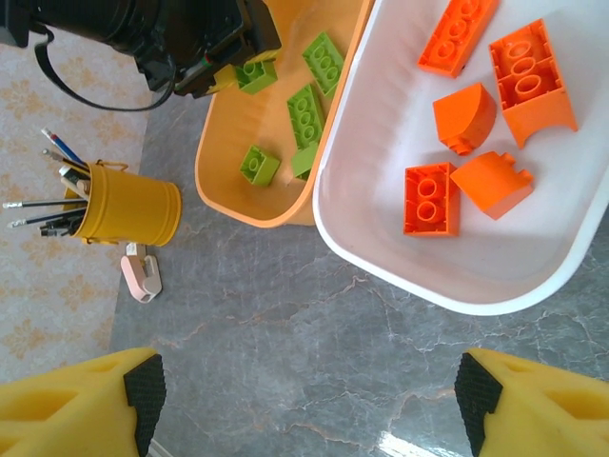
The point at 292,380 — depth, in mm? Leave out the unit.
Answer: 335
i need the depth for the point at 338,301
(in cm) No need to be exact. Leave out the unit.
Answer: 32
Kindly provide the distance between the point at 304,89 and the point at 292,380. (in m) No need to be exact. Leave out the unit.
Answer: 0.27
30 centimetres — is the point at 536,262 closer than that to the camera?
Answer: yep
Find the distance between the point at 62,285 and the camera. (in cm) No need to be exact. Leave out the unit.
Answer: 60
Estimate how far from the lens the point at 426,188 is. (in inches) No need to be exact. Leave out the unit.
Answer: 10
